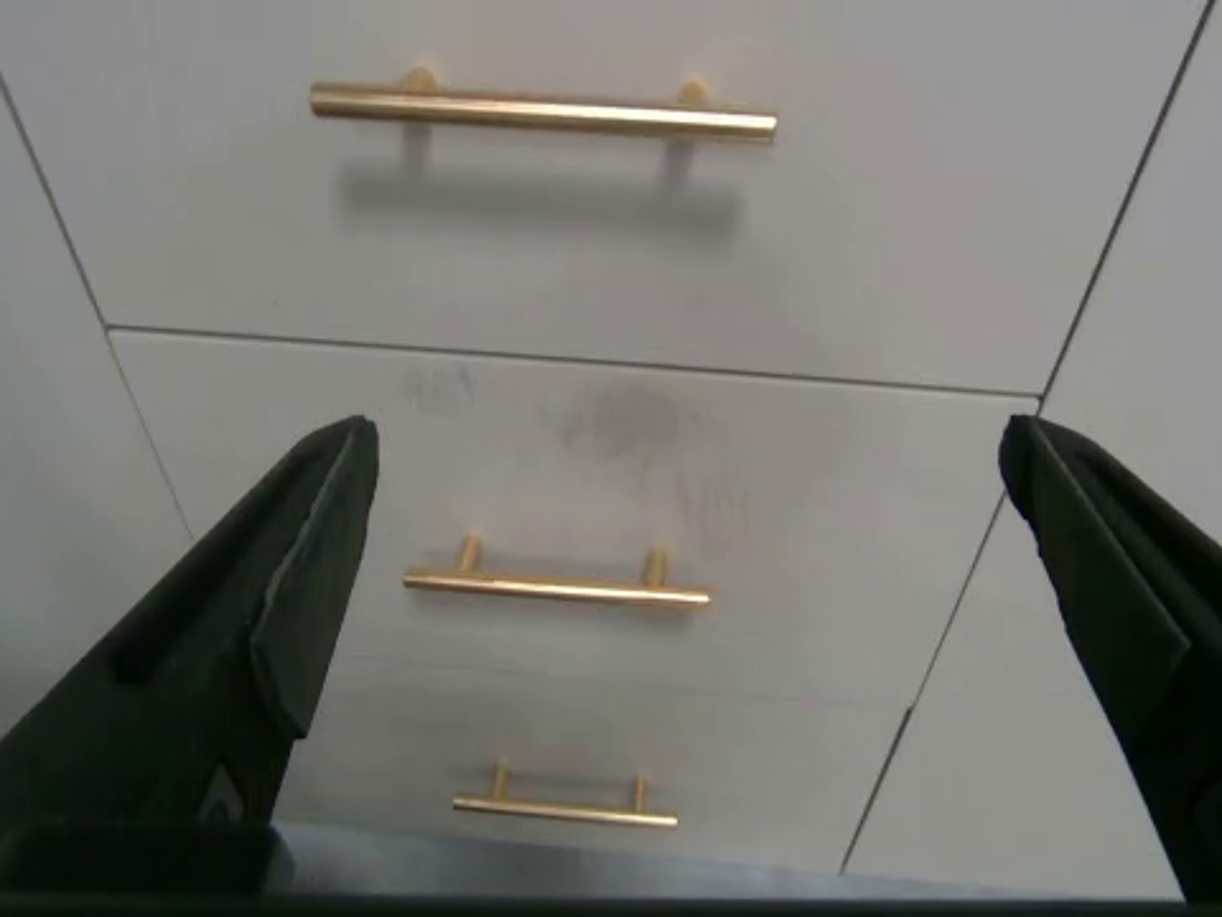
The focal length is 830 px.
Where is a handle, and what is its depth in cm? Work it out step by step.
Location: (418, 100)
Edges: (311, 87), (774, 116)
Size in the image = sqrt((774 - 311)^2 + (116 - 87)^2) = 464 px
True size: about 14.2 cm
Distance = focal length * true size / size in the image = 830 * 14.2 / 464 = 25.4 cm
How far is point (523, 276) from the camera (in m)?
0.321
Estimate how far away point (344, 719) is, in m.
0.548
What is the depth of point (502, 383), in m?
0.355
